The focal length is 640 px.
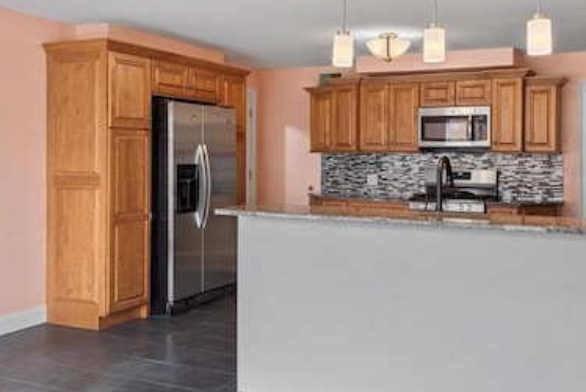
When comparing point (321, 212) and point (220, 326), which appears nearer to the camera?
point (321, 212)

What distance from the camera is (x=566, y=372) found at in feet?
8.85

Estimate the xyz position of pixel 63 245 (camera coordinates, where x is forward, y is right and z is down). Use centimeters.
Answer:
(499, -172, 37)

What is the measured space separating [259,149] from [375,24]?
308 centimetres

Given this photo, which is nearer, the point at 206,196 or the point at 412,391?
the point at 412,391

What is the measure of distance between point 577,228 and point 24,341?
3715 mm

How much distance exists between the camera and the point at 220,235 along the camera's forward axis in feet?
18.6

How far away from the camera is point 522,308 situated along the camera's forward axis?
9.10ft

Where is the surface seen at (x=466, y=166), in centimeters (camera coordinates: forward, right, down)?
(640, 176, -29)

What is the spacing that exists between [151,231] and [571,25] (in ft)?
12.0

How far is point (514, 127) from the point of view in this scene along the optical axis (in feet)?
18.9

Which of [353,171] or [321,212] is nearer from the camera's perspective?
[321,212]

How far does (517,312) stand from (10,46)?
12.8 ft

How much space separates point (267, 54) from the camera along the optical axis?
641 centimetres

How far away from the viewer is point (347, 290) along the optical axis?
3.18 metres

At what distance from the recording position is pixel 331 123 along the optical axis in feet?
21.6

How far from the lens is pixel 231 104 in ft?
19.9

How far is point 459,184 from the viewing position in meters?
6.42

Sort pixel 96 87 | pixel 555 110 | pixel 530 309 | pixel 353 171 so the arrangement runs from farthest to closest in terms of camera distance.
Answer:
pixel 353 171 > pixel 555 110 > pixel 96 87 > pixel 530 309

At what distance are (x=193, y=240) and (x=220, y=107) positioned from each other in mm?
1201

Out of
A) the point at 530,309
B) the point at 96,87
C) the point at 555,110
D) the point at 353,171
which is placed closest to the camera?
the point at 530,309

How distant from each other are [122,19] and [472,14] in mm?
2581

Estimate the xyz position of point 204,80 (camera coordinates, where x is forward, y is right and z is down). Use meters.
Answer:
(5.67, -0.77, -1.02)
